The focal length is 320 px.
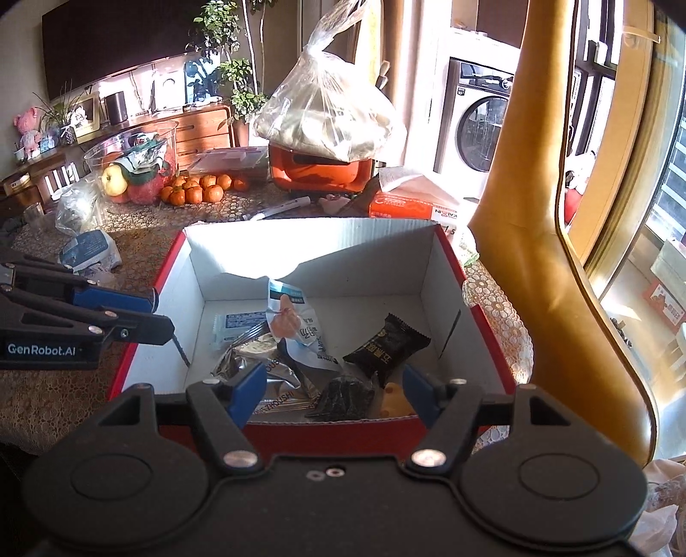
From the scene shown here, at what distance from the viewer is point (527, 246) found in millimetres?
503

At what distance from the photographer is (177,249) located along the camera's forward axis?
298 millimetres

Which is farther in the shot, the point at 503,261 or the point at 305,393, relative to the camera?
the point at 503,261

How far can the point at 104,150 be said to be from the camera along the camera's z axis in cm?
54.3

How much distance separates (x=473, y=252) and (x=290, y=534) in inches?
19.64

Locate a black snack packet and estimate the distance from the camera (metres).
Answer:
(386, 347), 0.305 metres

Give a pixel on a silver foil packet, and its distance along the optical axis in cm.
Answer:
(275, 369), 28.3 cm

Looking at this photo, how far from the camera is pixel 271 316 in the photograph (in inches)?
12.54

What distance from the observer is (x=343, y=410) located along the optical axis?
27.0 cm

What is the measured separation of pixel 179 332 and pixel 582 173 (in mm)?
2555

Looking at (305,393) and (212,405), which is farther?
(305,393)

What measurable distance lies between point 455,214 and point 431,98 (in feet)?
4.287

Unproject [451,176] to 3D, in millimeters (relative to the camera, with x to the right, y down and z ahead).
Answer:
(653, -660, 1649)

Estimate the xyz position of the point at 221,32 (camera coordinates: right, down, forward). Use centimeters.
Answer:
(-60.7, -137.2, 118.0)

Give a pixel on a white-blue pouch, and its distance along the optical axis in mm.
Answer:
(292, 317), 324 mm

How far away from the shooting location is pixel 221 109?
4.745 ft

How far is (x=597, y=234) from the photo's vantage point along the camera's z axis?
60.1 cm

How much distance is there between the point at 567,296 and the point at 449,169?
54.22 inches

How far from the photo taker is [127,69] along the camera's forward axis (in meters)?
1.256

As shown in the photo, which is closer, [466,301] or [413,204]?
[466,301]
